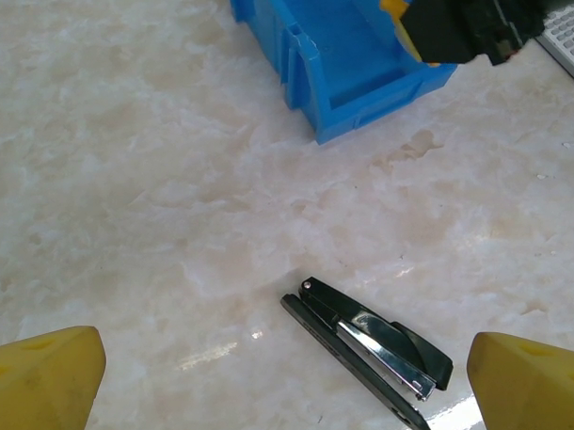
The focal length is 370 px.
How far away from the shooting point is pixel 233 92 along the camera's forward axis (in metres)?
0.413

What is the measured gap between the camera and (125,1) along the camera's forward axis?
17.71 inches

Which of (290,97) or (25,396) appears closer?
(25,396)

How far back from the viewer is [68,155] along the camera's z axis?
0.390 meters

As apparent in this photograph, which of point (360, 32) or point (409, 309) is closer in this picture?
point (409, 309)

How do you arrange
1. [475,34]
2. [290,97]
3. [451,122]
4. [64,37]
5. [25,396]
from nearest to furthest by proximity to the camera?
[25,396] < [475,34] < [290,97] < [451,122] < [64,37]

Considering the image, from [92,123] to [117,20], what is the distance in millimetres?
142

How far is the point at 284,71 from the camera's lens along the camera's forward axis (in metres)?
0.360

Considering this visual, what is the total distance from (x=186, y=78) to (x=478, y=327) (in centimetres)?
39.9

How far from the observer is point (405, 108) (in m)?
0.410

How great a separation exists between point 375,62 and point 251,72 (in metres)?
0.143

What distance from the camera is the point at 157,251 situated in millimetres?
361

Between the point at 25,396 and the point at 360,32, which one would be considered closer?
the point at 25,396

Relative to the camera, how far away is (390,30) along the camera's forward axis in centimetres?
41.1

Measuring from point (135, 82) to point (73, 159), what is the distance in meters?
0.111

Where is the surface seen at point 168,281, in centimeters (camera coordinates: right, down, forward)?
(-11.3, 6.4, 35.3)

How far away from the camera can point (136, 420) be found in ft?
1.045

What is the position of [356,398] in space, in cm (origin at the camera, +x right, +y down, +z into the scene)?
(6.1, 16.2, 32.5)

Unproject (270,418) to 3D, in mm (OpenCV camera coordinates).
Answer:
(-14, 177, 320)

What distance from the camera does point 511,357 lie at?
8.0cm

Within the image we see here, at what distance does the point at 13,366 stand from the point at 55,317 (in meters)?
0.328

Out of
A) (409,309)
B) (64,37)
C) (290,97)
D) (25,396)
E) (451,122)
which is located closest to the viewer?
(25,396)
